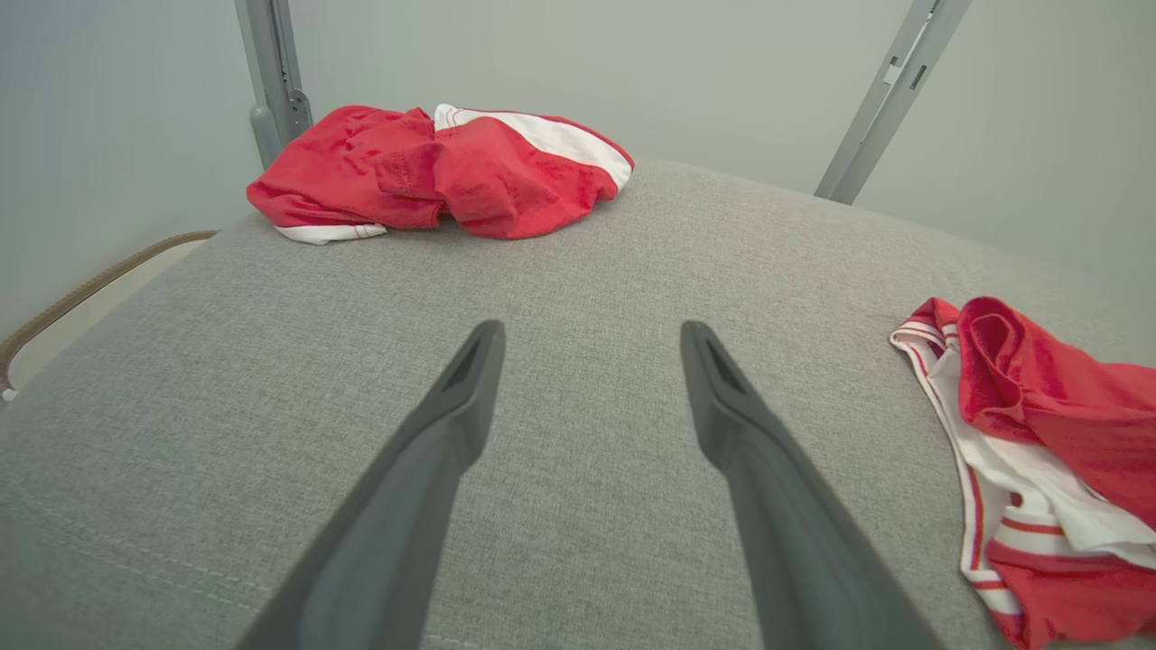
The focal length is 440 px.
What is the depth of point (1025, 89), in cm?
63.2
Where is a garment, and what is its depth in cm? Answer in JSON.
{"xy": [516, 170], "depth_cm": 28.8}
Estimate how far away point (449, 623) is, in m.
0.158
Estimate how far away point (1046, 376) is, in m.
0.219
